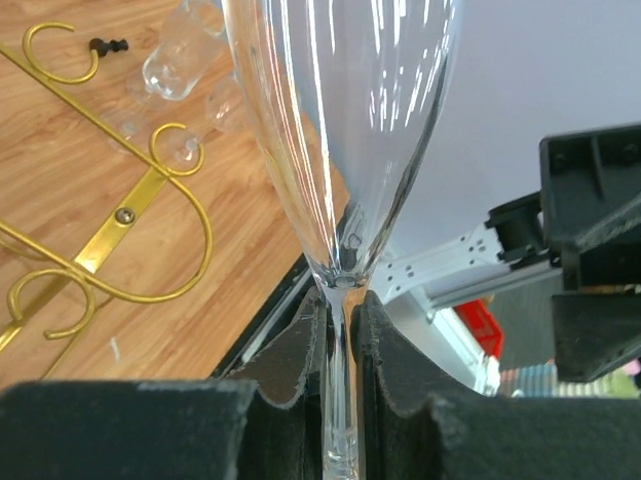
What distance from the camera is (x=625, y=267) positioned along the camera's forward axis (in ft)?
0.757

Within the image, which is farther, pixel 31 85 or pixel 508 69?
pixel 508 69

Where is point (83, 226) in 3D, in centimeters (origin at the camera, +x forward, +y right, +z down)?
(56.2, -29.0, -1.7)

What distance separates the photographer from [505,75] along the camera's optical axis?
706 mm

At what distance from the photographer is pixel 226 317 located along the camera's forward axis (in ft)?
2.131

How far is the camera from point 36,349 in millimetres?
484

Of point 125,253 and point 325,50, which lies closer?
point 325,50

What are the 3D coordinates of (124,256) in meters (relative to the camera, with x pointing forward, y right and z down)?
(0.581, -0.249, 0.022)

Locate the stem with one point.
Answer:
(341,371)

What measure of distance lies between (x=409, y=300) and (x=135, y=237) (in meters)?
0.587

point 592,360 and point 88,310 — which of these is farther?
point 88,310

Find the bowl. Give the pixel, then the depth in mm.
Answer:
(346, 115), 88 mm

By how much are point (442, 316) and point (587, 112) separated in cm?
53.8

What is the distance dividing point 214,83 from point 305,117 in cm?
77.6

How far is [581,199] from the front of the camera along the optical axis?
174 millimetres

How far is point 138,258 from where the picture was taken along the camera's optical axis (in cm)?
59.3

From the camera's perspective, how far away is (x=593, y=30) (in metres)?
0.622

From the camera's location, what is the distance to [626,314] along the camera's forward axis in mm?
203

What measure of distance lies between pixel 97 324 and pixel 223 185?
294mm
